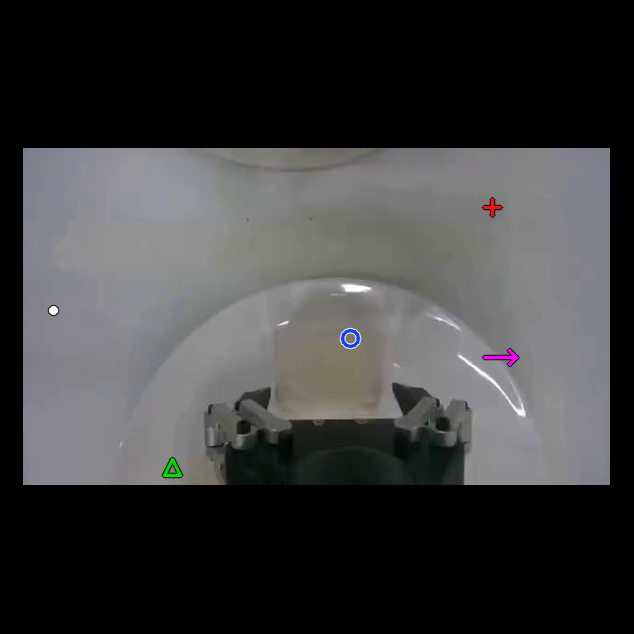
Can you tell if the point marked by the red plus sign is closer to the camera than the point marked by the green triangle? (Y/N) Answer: N
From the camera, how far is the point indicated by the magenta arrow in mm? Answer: 246 mm
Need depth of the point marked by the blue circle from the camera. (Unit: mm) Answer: 231 mm
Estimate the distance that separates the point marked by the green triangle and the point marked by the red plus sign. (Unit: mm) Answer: 331 mm
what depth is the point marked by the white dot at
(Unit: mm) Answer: 231 mm
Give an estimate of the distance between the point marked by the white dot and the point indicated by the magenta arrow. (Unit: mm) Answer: 375 mm
